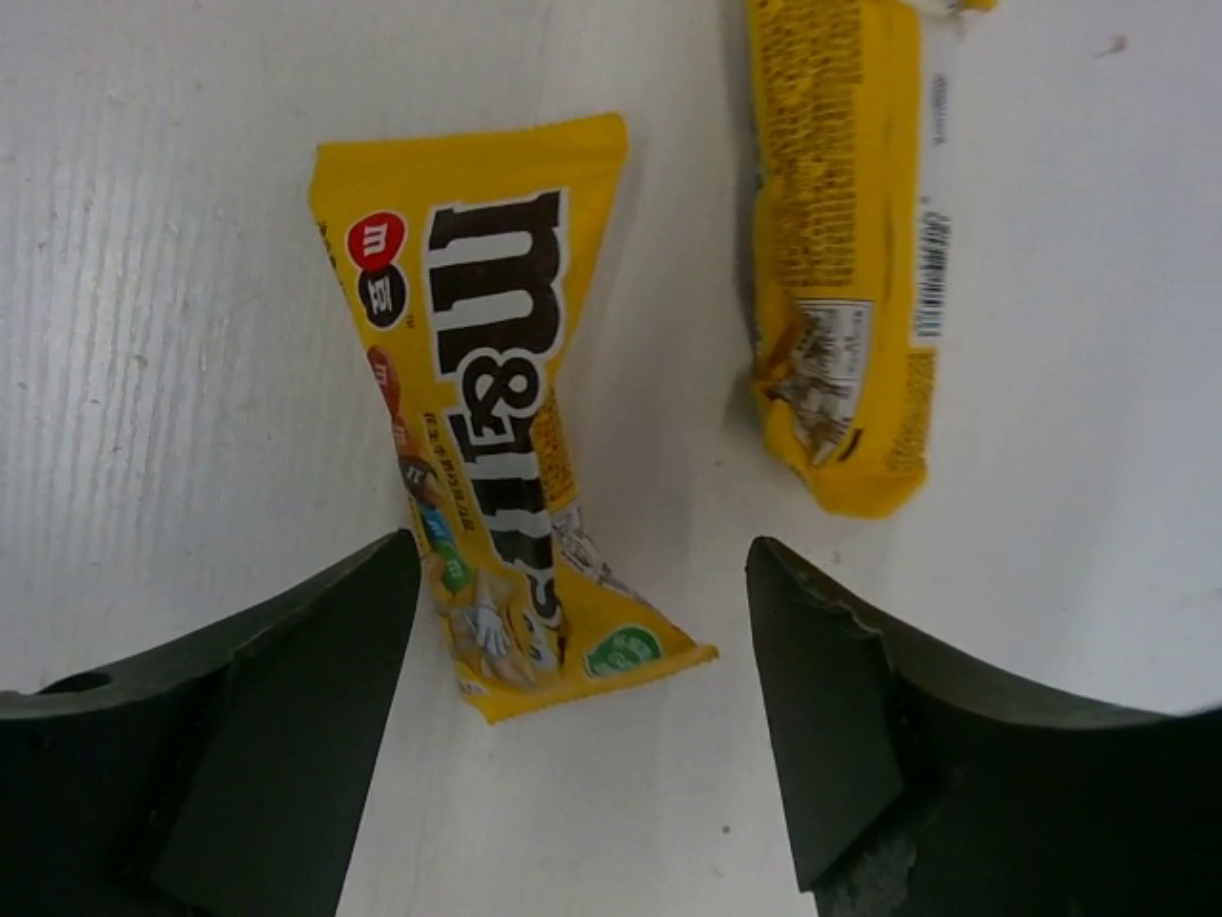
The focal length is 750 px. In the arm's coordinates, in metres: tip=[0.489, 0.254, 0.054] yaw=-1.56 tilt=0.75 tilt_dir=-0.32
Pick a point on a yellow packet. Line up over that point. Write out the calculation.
Yellow packet: pixel (499, 383)
Spot straight below the gripper: (579, 552)
Gap right in the image ~ -0.017 m
Gap up in the image ~ 0.034 m
Image right, in the arm's axes = (cos(yaw), sin(yaw)) = (cos(-1.56), sin(-1.56)) = (0.011, -1.000)
Image up, in the arm's axes = (-sin(yaw), cos(yaw)) = (1.000, 0.011)
Move = gap right * image right + gap up * image up = -0.017 * (0.011, -1.000) + 0.034 * (1.000, 0.011) = (0.034, 0.017) m
Goal = tip + move = (0.489, 0.254) + (0.034, 0.017) = (0.523, 0.271) m
Length of the move = sqrt(0.034**2 + 0.017**2) = 0.038 m
Lined up already (within 0.02 m)? 0.038 >= 0.02, so no
